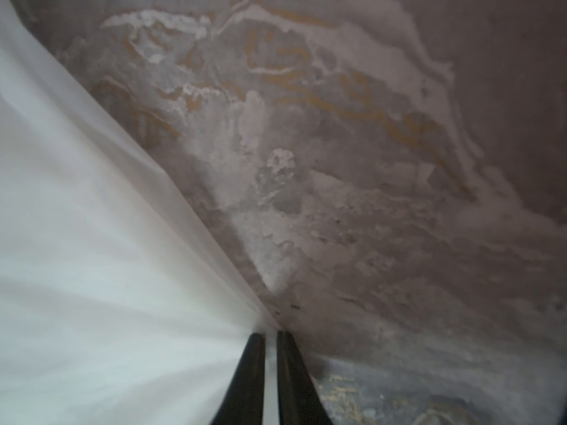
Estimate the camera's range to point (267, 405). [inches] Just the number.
4.0
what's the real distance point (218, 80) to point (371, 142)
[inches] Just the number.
2.0
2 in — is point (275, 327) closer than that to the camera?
no
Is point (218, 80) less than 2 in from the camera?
no
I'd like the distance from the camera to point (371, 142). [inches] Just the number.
2.8
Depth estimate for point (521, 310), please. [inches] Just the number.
2.8
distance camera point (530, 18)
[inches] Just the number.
2.2
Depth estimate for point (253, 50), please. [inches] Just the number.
2.8
